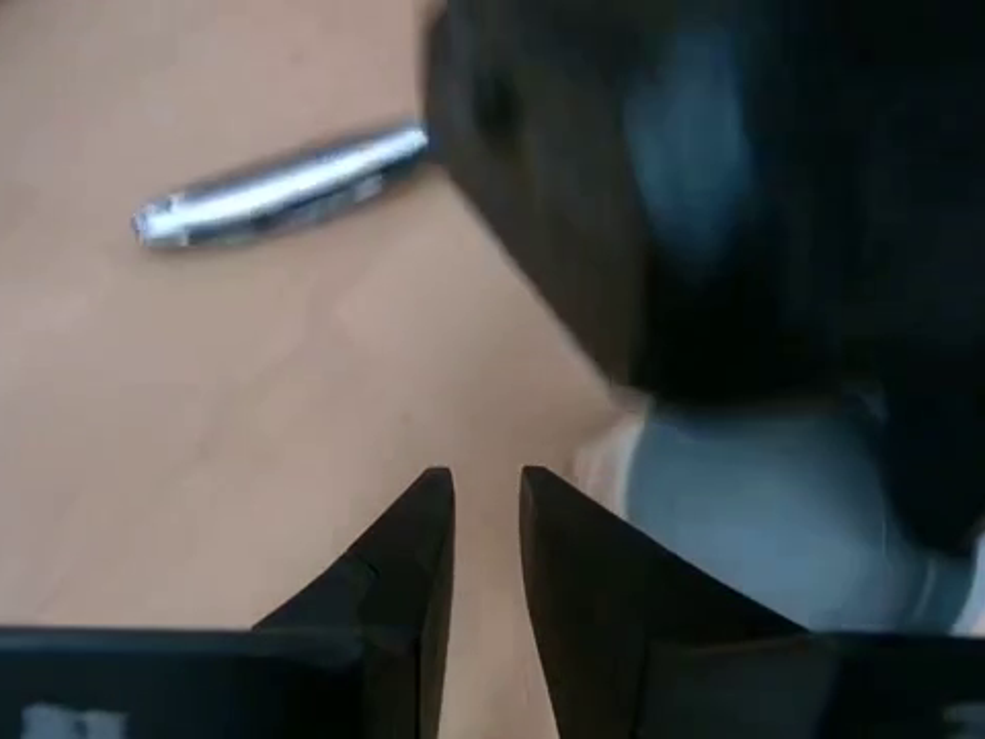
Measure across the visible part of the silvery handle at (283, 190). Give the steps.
Physical size ≈ 2.2 cm
Endpoints: (274, 158), (294, 229)
Apparent size = √((294 - 274)² + (229 - 158)²) = 74 px
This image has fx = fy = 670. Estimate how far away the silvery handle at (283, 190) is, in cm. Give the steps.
Depth = focal length × physical size / apparent size = 670 × 2.2 / 74 = 19.9 cm
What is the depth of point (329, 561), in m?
0.164
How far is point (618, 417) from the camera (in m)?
0.187
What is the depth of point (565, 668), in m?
0.081
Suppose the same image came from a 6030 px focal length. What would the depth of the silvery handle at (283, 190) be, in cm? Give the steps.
Depth = focal length × physical size / apparent size = 6030 × 2.2 / 74 = 179.3 cm
